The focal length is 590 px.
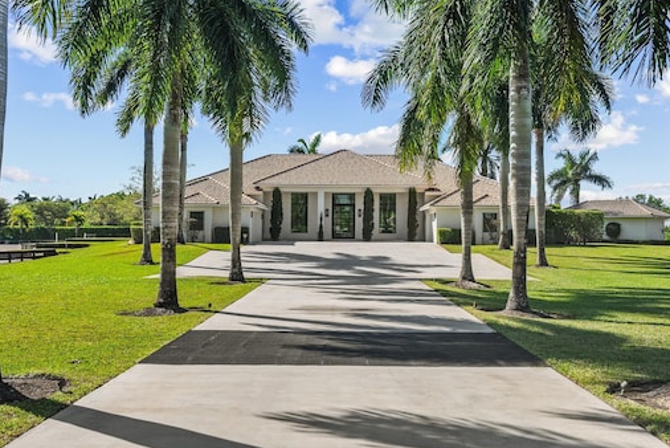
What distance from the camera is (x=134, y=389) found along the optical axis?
21.3 feet

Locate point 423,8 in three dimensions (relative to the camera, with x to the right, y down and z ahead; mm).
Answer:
(1783, -4354, 11871)

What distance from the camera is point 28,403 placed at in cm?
589

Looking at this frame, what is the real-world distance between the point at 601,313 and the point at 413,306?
406 centimetres

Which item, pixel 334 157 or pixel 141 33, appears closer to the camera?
pixel 141 33

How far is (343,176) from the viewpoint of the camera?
125 feet

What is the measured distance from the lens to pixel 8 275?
21.3 metres

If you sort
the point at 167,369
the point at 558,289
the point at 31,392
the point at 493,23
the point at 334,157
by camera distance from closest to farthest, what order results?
1. the point at 31,392
2. the point at 167,369
3. the point at 493,23
4. the point at 558,289
5. the point at 334,157

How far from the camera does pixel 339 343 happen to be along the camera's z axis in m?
9.09

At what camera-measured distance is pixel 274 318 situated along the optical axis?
1160 cm

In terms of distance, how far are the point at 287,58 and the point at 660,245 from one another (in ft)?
116

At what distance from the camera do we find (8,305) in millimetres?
13354

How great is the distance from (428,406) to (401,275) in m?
15.9

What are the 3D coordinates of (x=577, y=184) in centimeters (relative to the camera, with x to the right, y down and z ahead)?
(2167, -348, 5230)

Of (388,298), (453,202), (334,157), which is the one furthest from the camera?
(334,157)

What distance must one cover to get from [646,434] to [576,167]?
5109cm

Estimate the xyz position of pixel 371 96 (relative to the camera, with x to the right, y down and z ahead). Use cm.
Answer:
(102, -356, 1639)

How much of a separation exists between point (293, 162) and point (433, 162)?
2574cm

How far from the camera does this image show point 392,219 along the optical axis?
1501 inches

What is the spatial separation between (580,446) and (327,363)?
11.9 ft

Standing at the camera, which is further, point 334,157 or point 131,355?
point 334,157

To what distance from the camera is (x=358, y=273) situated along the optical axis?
862 inches

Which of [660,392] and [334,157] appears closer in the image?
[660,392]
